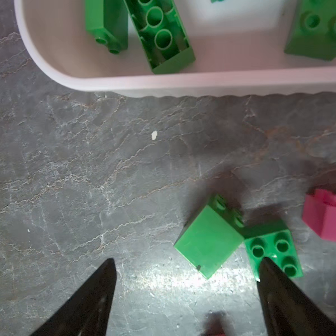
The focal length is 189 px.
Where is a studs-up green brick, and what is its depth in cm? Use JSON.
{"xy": [273, 247], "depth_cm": 12.9}
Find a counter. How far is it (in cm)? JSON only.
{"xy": [65, 189], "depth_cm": 18.7}
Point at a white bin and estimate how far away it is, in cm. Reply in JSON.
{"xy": [210, 83], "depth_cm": 8.6}
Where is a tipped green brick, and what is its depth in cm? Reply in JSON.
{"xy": [208, 237], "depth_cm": 12.7}
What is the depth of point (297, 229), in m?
0.143
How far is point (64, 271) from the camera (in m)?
0.194
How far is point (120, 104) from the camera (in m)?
0.168
